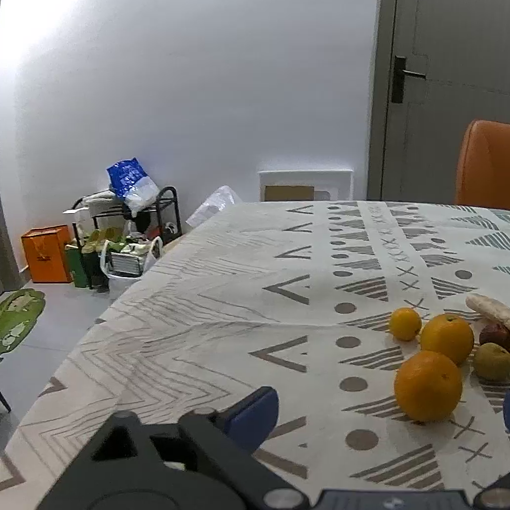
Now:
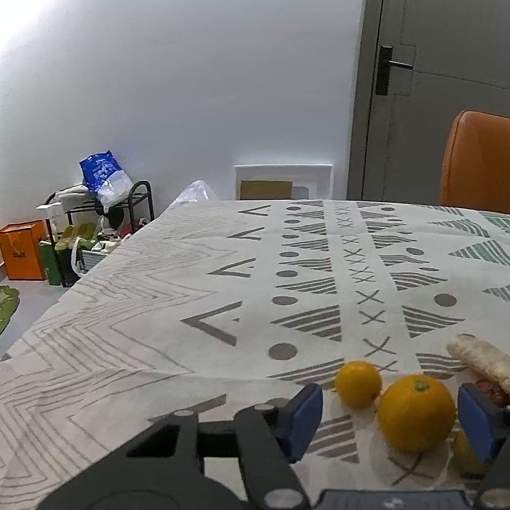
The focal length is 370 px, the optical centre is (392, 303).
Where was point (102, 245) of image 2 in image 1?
[131, 247]
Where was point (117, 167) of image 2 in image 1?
[143, 173]
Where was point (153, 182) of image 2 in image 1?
[179, 188]
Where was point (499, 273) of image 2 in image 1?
[505, 256]
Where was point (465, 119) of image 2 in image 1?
[476, 127]
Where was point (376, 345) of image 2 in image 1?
[414, 303]
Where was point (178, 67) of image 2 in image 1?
[201, 78]
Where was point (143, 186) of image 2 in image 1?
[169, 191]
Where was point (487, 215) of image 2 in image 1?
[497, 212]
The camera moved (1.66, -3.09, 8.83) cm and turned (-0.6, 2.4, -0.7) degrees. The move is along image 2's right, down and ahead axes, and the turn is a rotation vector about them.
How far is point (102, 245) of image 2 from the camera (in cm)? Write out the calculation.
In image 1: (131, 247)
Lens distortion: too large to triangulate
Depth by eye ≈ 122.8 cm
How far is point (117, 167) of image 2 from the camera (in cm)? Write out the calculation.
In image 1: (143, 173)
Lens distortion: too large to triangulate
Depth by eye ≈ 133.8 cm
